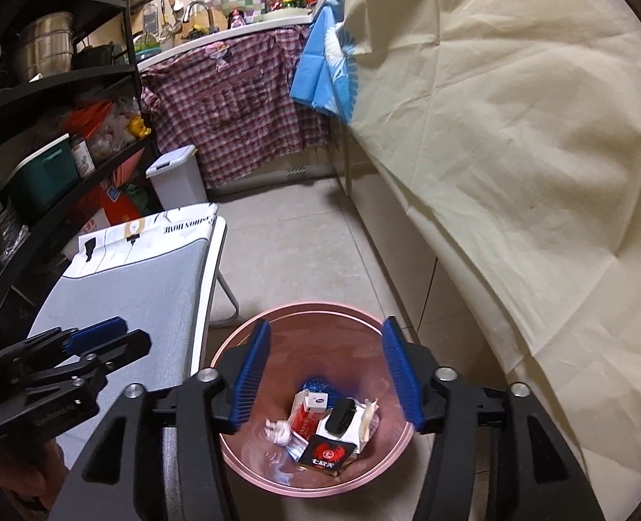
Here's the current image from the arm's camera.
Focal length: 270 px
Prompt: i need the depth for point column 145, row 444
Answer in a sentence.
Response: The distance from the camera to point column 145, row 444 is 4.8 cm.

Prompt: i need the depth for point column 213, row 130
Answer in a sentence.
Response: The distance from the camera to point column 213, row 130 is 101.7 cm.

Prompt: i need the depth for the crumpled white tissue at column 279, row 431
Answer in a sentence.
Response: The distance from the camera to the crumpled white tissue at column 279, row 431 is 39.1 cm.

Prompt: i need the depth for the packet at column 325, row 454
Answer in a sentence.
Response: The distance from the camera to the packet at column 325, row 454 is 33.6 cm.

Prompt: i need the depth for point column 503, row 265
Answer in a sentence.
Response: The distance from the camera to point column 503, row 265 is 13.1 cm.

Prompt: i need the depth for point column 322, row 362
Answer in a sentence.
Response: The distance from the camera to point column 322, row 362 is 42.3 cm.

